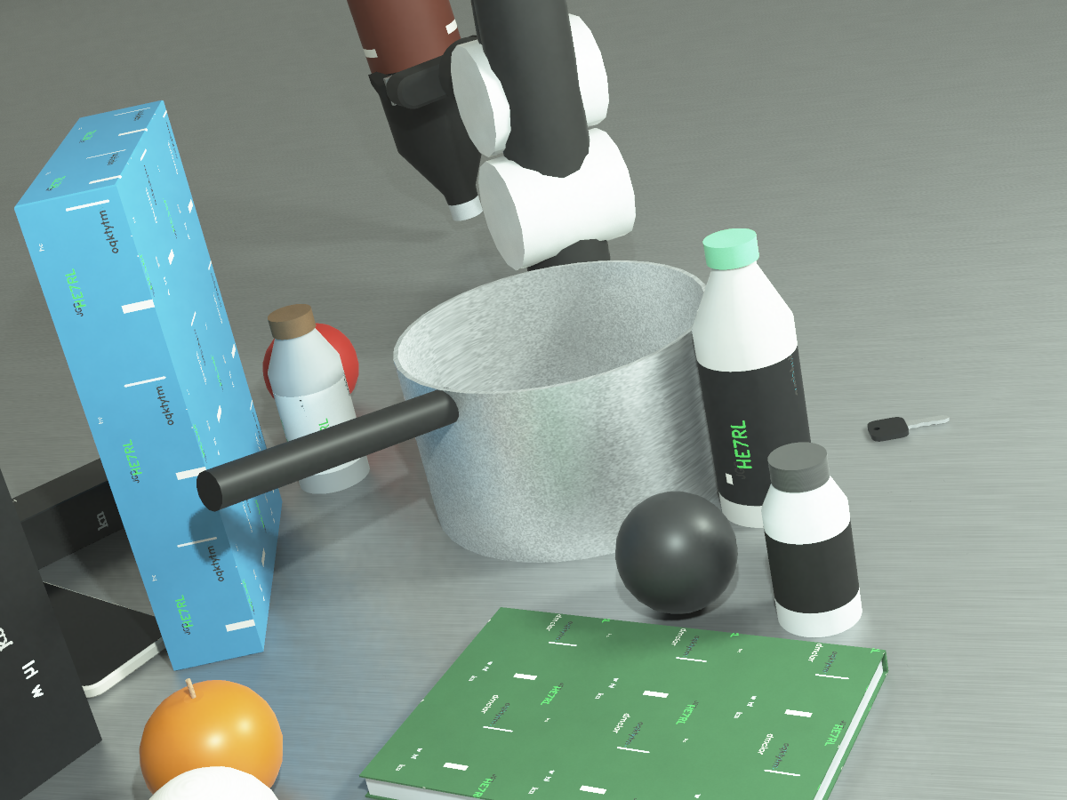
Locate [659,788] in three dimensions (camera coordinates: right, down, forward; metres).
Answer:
(0.057, 0.177, 0.726)

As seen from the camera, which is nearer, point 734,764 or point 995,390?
point 734,764

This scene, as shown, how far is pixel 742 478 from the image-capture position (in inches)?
36.73

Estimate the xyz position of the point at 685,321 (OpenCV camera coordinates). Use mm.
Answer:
(99, -51, 1043)

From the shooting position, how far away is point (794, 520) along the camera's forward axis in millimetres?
806

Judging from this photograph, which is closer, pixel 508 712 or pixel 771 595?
pixel 508 712

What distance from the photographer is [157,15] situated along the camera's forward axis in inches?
127.72

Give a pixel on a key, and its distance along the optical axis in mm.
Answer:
(899, 427), 1016 mm

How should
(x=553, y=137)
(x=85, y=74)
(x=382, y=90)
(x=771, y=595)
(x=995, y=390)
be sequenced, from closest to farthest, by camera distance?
(x=771, y=595)
(x=995, y=390)
(x=553, y=137)
(x=382, y=90)
(x=85, y=74)

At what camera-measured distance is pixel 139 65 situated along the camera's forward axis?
276.4 centimetres

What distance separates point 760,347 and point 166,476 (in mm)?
337

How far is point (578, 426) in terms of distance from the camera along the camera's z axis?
91.3 cm

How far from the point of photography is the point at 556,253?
1.22 metres

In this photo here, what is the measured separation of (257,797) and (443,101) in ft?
2.83

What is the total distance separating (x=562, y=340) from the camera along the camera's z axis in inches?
43.31

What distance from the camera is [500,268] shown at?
144.7cm

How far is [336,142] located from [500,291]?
971 millimetres

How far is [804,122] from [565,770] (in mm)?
1071

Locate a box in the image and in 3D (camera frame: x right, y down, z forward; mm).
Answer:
[156,373], at (-201, -14, 852)
